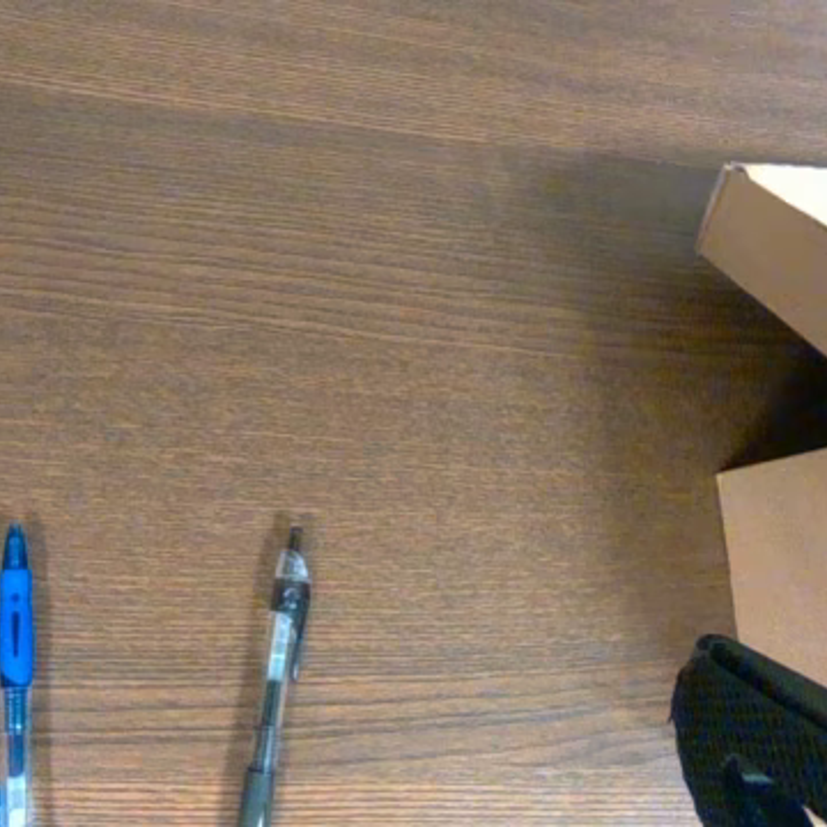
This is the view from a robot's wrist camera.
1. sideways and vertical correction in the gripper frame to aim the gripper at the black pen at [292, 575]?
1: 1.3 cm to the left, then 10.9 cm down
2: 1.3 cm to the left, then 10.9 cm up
1
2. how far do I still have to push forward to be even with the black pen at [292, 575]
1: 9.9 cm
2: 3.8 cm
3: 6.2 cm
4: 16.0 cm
4
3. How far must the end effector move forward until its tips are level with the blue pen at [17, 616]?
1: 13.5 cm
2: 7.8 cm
1
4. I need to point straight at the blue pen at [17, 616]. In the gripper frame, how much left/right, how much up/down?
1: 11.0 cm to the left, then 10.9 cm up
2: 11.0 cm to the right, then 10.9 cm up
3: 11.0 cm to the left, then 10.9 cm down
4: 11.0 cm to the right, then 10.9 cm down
3
